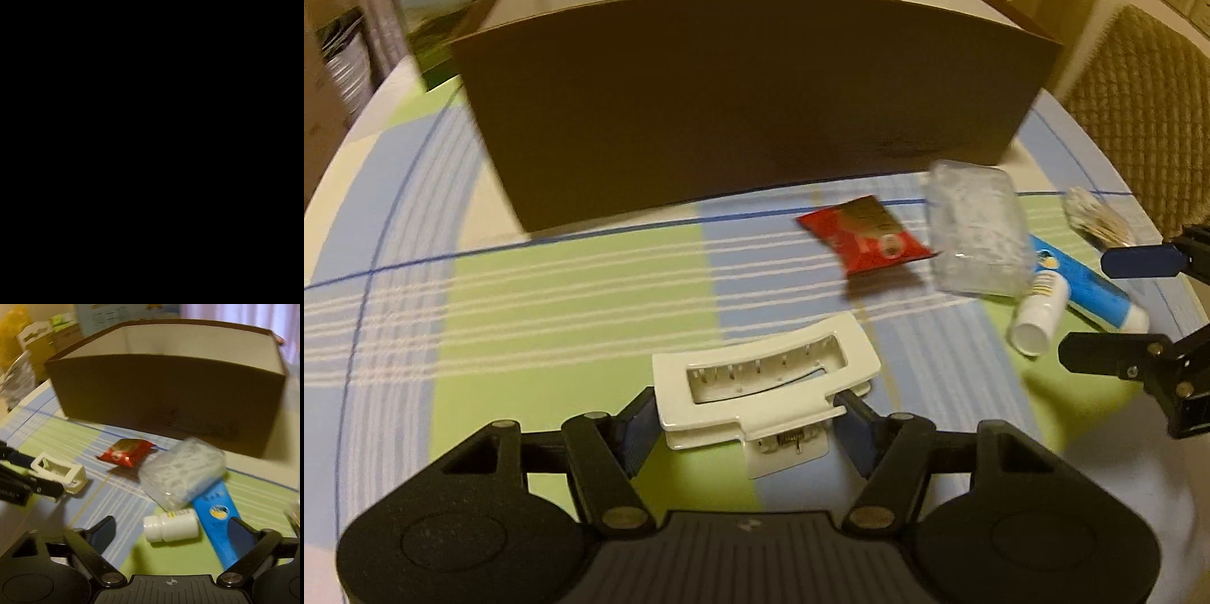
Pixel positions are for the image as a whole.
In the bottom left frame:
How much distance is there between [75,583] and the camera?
1.96 inches

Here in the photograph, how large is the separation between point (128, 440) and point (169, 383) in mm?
87

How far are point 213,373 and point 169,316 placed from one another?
40.0cm

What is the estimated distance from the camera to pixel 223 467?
20.7cm

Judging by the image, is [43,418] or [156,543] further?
[43,418]

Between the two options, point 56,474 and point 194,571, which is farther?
point 56,474

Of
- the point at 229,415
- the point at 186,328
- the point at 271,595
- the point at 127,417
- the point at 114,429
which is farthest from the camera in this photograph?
the point at 186,328

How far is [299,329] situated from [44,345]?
1.502 m

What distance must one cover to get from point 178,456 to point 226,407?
75 millimetres

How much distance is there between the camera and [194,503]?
19.7 cm

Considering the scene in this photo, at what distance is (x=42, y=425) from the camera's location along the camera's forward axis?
1.189ft

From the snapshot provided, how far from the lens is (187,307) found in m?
1.125

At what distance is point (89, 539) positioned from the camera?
0.318 feet

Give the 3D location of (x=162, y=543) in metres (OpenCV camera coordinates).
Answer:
(0.011, 0.084, 0.179)

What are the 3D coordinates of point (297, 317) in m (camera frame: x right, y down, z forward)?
(0.847, -0.867, 0.769)

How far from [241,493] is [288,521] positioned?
62mm

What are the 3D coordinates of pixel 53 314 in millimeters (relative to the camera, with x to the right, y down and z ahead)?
(-942, -1319, 1413)

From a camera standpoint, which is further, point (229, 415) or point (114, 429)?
point (114, 429)

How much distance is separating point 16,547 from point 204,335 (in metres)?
0.441

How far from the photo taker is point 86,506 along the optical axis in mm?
222

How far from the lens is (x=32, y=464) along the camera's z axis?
24.2 centimetres

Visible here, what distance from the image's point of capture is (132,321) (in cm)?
40.1

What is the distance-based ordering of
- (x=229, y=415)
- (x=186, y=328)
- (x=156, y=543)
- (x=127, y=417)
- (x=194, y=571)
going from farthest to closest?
(x=186, y=328) > (x=127, y=417) > (x=229, y=415) > (x=156, y=543) > (x=194, y=571)
